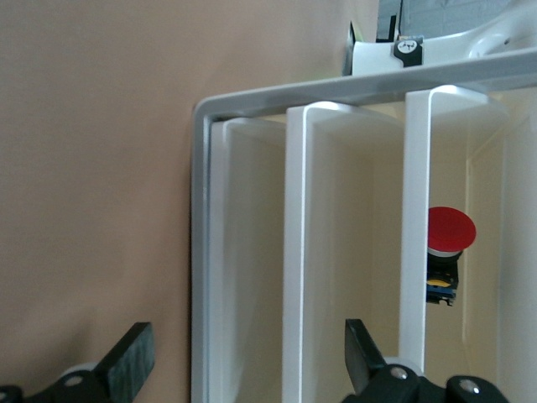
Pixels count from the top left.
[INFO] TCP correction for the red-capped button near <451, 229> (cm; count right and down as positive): 13, -4
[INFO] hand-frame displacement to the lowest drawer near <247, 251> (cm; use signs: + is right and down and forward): -1, -2, 10
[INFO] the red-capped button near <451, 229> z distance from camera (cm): 22
